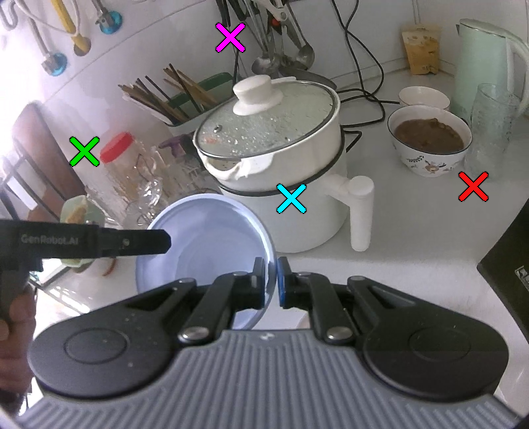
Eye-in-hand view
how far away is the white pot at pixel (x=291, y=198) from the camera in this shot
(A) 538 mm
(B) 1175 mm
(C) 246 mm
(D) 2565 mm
(C)
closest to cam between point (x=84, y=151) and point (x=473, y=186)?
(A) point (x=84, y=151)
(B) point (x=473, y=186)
(B)
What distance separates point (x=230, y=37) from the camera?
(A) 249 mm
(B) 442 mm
(B)
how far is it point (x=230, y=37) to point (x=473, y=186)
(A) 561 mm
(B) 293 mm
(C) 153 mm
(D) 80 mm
(A)
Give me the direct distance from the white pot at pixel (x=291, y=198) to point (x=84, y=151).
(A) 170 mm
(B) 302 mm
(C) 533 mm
(C)
